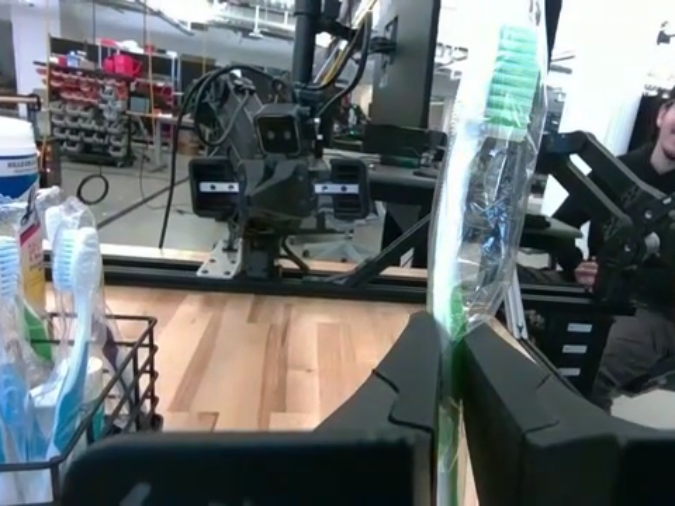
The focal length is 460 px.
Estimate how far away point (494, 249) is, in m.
0.10
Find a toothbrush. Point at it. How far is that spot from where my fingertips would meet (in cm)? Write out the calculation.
Where the fingertips would meet: pixel (447, 337), depth ≈ 11.0 cm
Toothbrush: pixel (78, 246), depth ≈ 21.1 cm
Forward = object depth - fingertip depth = 21.1 - 11.0 = 10.1 cm
Right of the fingertips ≈ -16.3 cm
Down from the fingertips ≈ -2.4 cm
Distance = √(forward² + right² + down²) = √(10.1² + (-16.3)² + (-2.4)²) = 19.3 cm
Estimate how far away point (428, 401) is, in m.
0.07
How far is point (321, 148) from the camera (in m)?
0.50
